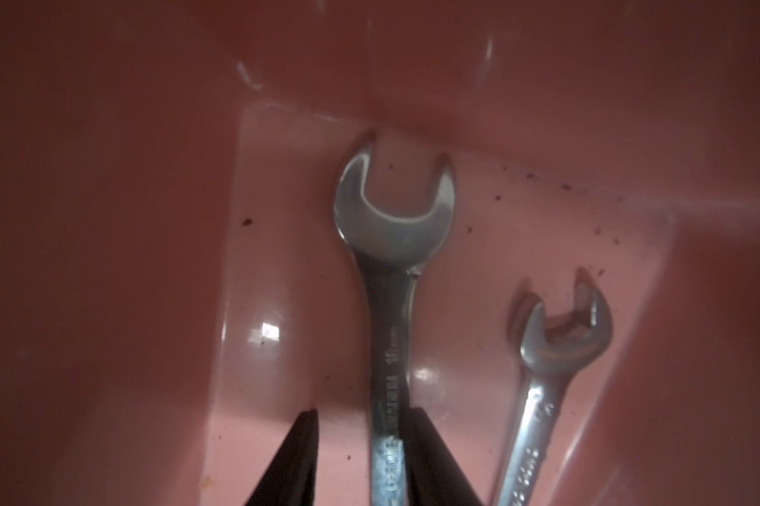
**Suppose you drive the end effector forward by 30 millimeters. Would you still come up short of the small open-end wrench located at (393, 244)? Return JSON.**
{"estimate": false}

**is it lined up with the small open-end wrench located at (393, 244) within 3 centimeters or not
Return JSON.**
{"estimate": false}

